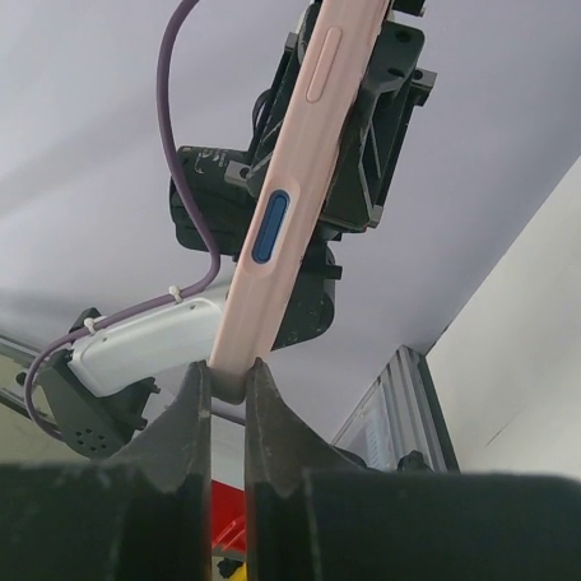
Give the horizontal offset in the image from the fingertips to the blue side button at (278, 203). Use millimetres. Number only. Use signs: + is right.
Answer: 12
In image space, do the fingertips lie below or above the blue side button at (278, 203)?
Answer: Below.
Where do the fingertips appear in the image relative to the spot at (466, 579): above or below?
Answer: Above.
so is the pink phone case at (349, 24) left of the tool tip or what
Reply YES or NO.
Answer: NO.
